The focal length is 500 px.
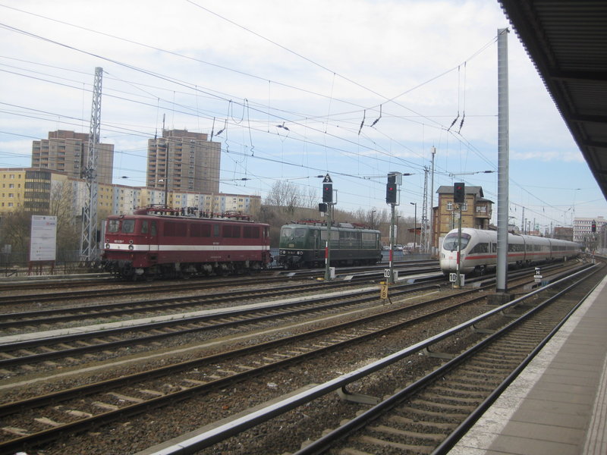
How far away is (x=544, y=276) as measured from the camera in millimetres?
37312

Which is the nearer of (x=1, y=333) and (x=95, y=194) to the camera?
(x=1, y=333)

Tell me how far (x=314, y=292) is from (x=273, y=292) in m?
1.89

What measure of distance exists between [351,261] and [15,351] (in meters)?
29.8

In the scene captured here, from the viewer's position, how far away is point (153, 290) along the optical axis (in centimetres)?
1961

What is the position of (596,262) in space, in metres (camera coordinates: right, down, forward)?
(43.60, 5.25, 74.94)

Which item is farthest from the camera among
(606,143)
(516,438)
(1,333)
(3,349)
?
(606,143)

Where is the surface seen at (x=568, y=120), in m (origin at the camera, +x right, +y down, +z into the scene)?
(6.40, -2.59, 12.17)

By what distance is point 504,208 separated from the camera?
1853 cm

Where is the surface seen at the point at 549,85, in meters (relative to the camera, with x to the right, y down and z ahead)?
(4.91, -2.84, 10.05)

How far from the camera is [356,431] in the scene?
593cm

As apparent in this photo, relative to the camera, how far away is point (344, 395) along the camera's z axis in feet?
23.0

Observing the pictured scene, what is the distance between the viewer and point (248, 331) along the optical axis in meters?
12.5

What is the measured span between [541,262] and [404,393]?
172 ft

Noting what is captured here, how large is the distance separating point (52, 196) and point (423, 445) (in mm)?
50501

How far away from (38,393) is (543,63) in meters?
9.87

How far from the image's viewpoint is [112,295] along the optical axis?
18250 millimetres

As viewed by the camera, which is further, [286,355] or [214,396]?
[286,355]

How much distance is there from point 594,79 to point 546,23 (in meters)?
2.35

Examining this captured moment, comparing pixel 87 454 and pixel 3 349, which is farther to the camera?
pixel 3 349

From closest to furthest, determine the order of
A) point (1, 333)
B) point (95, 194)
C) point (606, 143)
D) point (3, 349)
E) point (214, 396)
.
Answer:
point (214, 396), point (3, 349), point (1, 333), point (606, 143), point (95, 194)

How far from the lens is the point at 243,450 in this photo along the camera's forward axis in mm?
5434

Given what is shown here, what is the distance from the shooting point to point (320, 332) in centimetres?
1194
